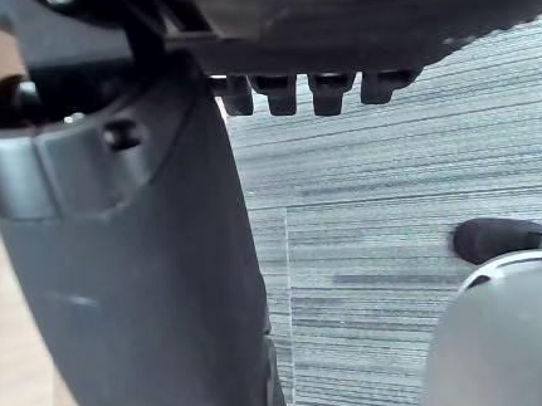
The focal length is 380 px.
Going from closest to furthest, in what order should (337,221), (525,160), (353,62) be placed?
(353,62), (525,160), (337,221)

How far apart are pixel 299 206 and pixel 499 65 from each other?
1.188 ft

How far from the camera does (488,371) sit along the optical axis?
5.50 inches

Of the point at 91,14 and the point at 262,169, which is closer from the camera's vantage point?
the point at 91,14

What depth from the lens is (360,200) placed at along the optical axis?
1.948 feet

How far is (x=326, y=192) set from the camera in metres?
0.615

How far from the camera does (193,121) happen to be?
59 mm

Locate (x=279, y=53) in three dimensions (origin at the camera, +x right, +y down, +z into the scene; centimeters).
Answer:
(0.2, -2.6, 6.4)

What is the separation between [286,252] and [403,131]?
0.271 meters

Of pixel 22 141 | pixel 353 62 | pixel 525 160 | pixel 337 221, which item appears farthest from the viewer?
pixel 337 221

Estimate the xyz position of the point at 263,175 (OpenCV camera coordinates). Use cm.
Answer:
(-1.2, -4.8, 66.0)

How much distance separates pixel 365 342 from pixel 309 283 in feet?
0.389

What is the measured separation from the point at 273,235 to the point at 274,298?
104 mm

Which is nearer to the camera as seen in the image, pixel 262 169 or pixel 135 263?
pixel 135 263

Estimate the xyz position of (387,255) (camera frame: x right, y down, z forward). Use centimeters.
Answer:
(17.8, 8.0, 57.7)

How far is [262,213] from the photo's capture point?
66.1 centimetres

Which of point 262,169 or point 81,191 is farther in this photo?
point 262,169

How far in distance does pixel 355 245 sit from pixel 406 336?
147 mm

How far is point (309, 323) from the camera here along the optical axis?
0.625 m

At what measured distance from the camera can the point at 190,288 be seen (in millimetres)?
64

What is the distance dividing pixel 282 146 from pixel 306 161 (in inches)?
2.03

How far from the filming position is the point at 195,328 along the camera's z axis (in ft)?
0.219

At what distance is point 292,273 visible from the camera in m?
0.637
